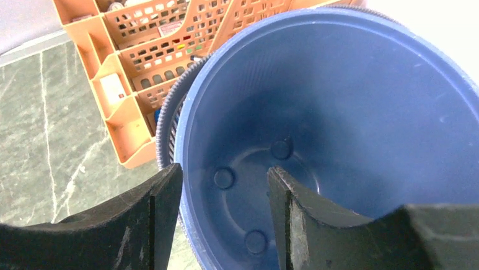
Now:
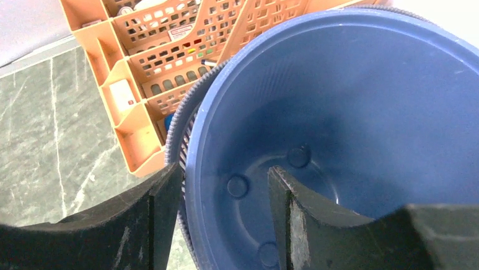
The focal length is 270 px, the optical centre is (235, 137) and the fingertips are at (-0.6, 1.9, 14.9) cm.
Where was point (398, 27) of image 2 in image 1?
[365, 25]
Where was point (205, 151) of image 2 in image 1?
[191, 144]
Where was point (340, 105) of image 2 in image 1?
[319, 99]
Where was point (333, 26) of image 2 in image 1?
[308, 23]
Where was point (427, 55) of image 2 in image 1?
[391, 50]
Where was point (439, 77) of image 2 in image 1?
[401, 70]
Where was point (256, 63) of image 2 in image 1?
[239, 56]
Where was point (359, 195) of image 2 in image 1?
[339, 186]
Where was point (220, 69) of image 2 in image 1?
[204, 62]
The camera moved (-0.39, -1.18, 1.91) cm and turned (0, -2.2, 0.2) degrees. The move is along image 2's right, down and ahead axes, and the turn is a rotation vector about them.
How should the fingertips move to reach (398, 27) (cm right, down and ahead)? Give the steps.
In image 1: (365, 25)
Lens distortion: small
Corrected for the turn = (365, 25) rotated by (0, 2.2, -0.2) degrees = (378, 22)
Shift in x = 378 − 398 = -20 px
Pixels from centre = 378 − 235 = 143 px
Depth = (focal length × move right − pixels from centre × move ahead) ÷ shift = (270 × (-0.39) − 143 × 1.91) ÷ (-20) = (-105.3 − 273.13) ÷ (-20) = -378.43 ÷ (-20) = 18.9 cm
Right of the camera ≈ 11.6 cm
Down from the camera ≈ -7.8 cm
From the fingertips = (right, down, depth) − fingertips = (11.6, -7.8, 18.9) − (-0.6, 1.9, 14.9) = (12.2, -9.7, 4.0) cm
Would the fingertips close on that exact spot? no
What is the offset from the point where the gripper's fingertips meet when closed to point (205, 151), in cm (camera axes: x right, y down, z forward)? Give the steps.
In image 1: (191, 144)
Lens distortion: small
Corrected for the turn = (191, 144) rotated by (0, 2.2, -0.2) degrees = (202, 144)
Shift in y = 144 − 151 = -7 px, too small to triangulate
Depth ≈ 15.8 cm
Right of the camera = (x − centre x) × depth ÷ focal length = (205 − 235) × 15.8 ÷ 270 = -1.8 cm
Down from the camera = (y − centre y) × depth ÷ focal length = (151 − 137) × 15.8 ÷ 270 = 0.8 cm
From the fingertips = (right, down, depth) − fingertips = (-1.8, 0.8, 15.8) − (-0.6, 1.9, 14.9) = (-1.2, -1.1, 0.9) cm
Would the fingertips close on that exact spot? maybe
